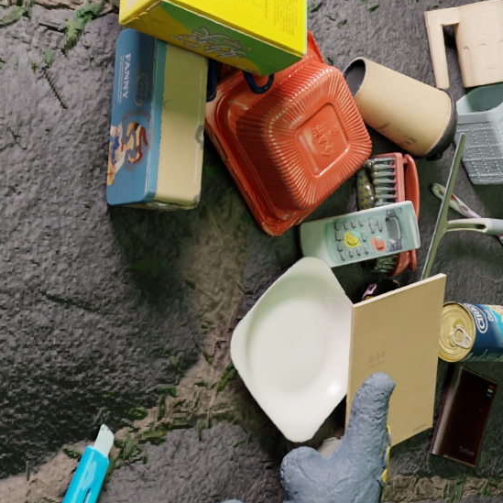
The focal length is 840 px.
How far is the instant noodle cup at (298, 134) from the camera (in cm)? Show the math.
Edge pixels: (229, 75), (307, 217)
Actual span across the line of sight: about 17.2 cm
Apparent span = sqrt((307 - 229)^2 + (217 - 75)^2) = 162 px
Distance = focal length * actual span / apparent span = 840 * 17.2 / 162 = 89.2 cm
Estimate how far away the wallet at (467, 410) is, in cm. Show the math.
Edge pixels: (475, 372), (452, 460)
Actual span across the line of sight: about 12.1 cm
Apparent span = sqrt((475 - 452)^2 + (460 - 372)^2) = 91 px
Distance = focal length * actual span / apparent span = 840 * 12.1 / 91 = 111.7 cm
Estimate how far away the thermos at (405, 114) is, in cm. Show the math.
Edge pixels: (343, 75), (455, 123)
Actual span across the line of sight: about 14.4 cm
Apparent span = sqrt((455 - 343)^2 + (123 - 75)^2) = 122 px
Distance = focal length * actual span / apparent span = 840 * 14.4 / 122 = 99.1 cm
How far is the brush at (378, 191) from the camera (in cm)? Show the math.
Edge pixels: (389, 152), (389, 277)
Actual span across the line of sight: about 14.8 cm
Apparent span = 277 - 152 = 125 px
Distance = focal length * actual span / apparent span = 840 * 14.8 / 125 = 99.5 cm
